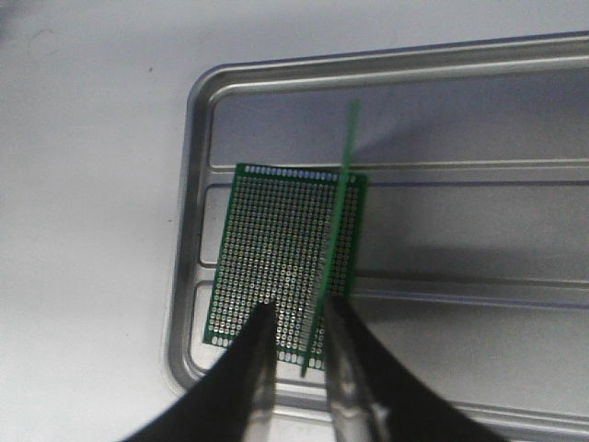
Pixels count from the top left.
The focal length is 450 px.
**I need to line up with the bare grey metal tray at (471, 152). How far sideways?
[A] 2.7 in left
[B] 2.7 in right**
[B] 2.7 in right

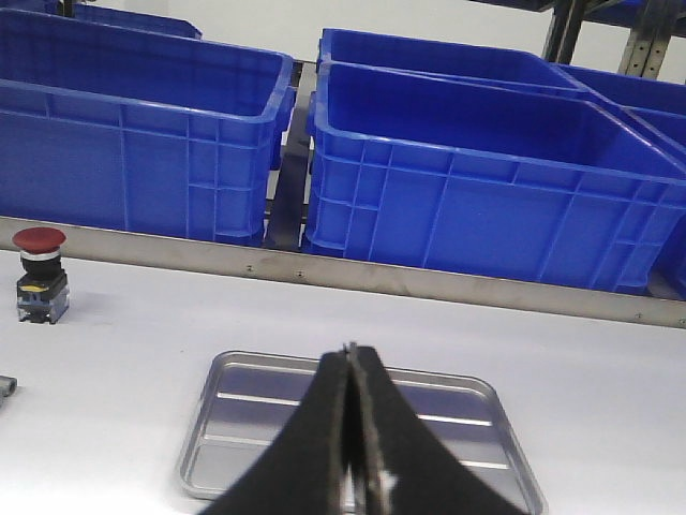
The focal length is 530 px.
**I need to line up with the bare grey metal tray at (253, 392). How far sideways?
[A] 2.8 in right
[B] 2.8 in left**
[B] 2.8 in left

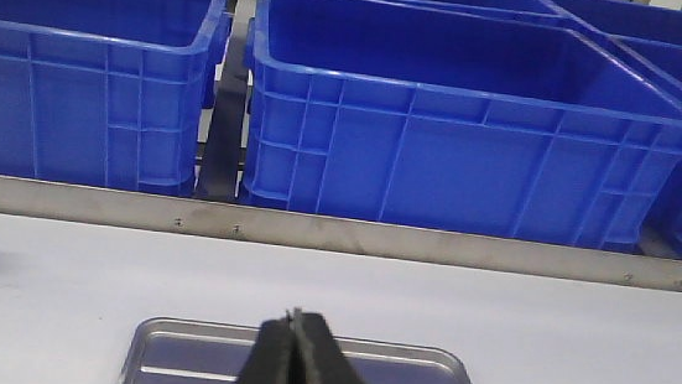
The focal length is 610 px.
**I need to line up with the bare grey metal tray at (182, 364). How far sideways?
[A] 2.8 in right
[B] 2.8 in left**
[B] 2.8 in left

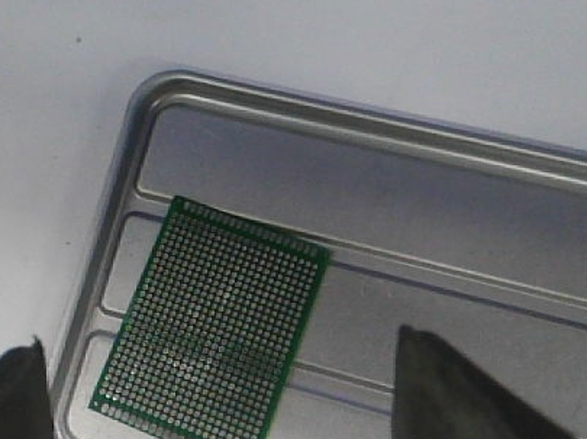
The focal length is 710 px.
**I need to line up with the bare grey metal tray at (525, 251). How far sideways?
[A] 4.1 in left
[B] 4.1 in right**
[B] 4.1 in right

